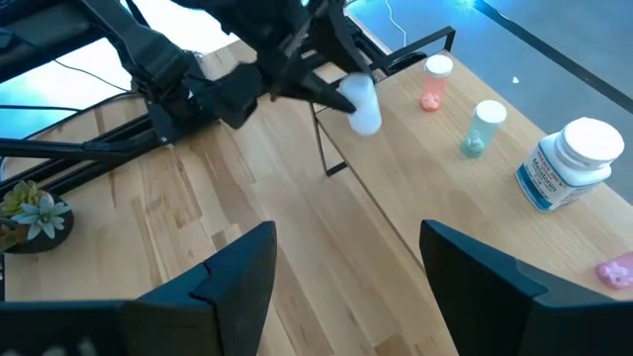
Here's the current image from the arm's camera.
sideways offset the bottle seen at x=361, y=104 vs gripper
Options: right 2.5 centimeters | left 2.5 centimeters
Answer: right 2.5 centimeters
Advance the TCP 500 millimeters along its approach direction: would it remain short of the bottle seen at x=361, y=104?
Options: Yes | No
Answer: No
